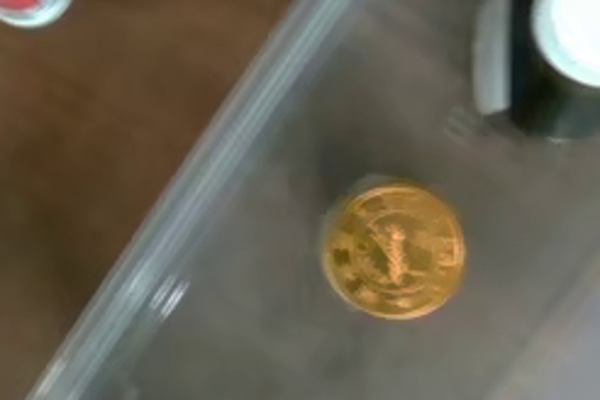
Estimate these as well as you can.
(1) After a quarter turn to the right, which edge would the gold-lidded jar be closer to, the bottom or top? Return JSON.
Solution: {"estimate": "bottom"}
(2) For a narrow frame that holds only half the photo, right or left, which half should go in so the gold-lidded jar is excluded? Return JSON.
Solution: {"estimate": "left"}
